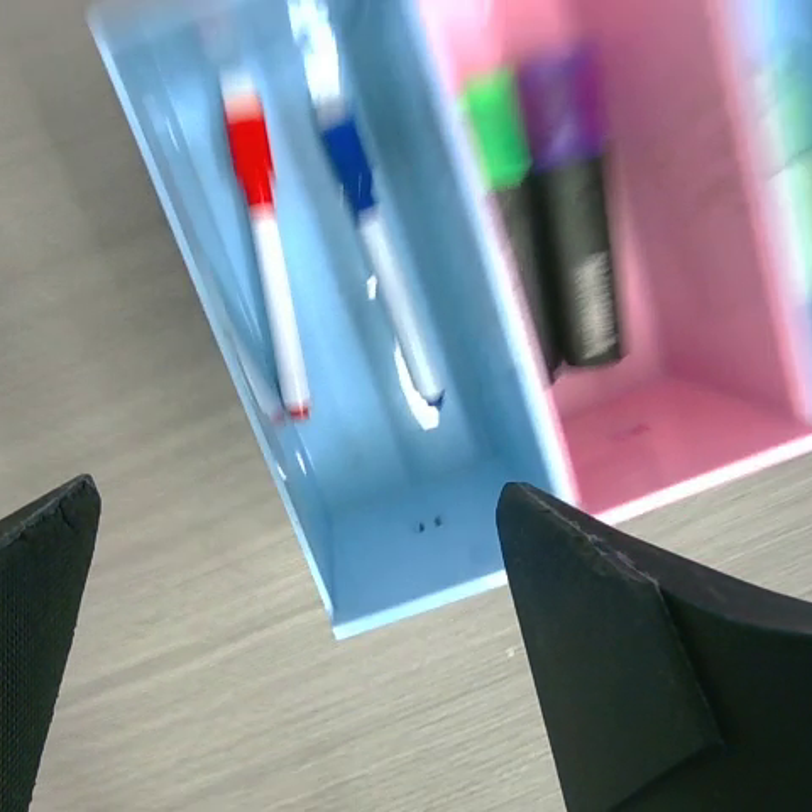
Query: Find the true width of the purple highlighter at pixel (557, 83).
[A] 4 cm
[B] 2 cm
Result: B
Query: how long is the thing, the purple highlighter at pixel (557, 83)
[A] 15 cm
[B] 21 cm
[C] 10 cm
Result: C
Query: Estimate the camera's range to the light blue bin at pixel (388, 481).
[A] 51 cm
[B] 25 cm
[C] 13 cm
Result: B
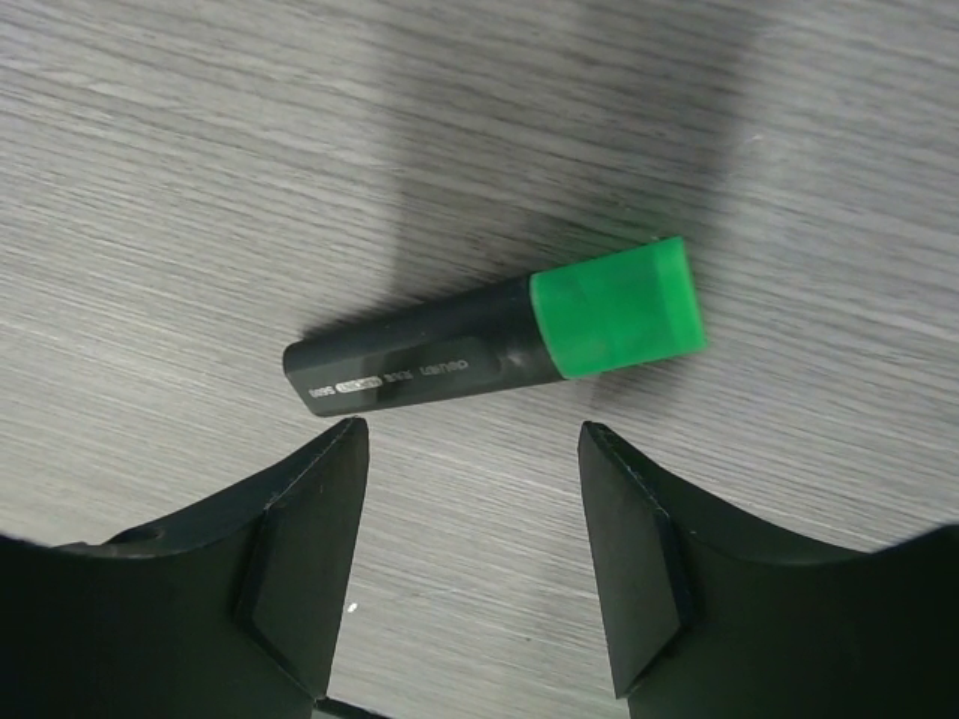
Query: Estimate the camera's range to the green highlighter.
[A] 20 cm
[B] 32 cm
[C] 12 cm
Result: C
